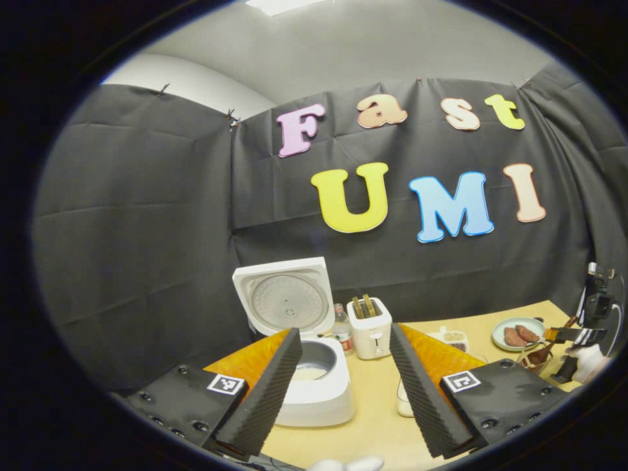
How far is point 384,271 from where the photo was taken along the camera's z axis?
889 mm

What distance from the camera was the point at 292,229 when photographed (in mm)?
1050

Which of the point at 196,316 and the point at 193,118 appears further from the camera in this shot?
the point at 193,118

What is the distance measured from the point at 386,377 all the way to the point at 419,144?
106.0 centimetres

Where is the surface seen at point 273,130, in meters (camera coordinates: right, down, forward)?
(-0.268, -0.720, 1.113)

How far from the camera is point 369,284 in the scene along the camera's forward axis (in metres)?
0.916

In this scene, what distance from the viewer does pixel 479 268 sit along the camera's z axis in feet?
2.320

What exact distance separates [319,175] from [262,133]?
557 mm

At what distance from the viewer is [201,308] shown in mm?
865

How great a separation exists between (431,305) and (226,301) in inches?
41.23

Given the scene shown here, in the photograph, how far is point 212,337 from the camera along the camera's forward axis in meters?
0.859

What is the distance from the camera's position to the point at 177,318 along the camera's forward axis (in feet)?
2.385

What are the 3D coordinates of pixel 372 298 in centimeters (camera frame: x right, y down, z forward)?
(21.8, 27.5, 73.9)

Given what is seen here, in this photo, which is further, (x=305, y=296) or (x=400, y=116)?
(x=400, y=116)

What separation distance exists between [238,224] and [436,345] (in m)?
1.201

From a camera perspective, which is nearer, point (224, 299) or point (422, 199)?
point (422, 199)

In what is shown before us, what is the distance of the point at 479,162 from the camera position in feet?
2.210
